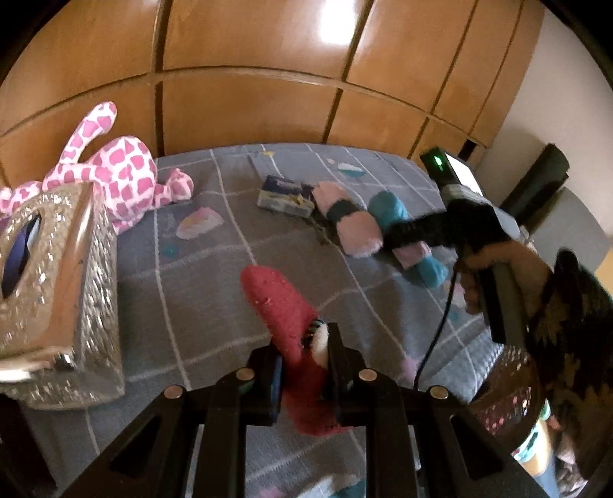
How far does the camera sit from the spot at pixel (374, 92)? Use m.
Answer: I'd estimate 0.456 m.
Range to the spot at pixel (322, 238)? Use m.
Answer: Maybe 0.296 m.
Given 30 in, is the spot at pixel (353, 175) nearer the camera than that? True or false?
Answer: True.
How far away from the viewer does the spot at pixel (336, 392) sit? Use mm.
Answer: Its depth is about 70 mm.
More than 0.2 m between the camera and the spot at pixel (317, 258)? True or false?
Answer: True.
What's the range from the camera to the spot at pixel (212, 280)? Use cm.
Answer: Roughly 22.3 cm.
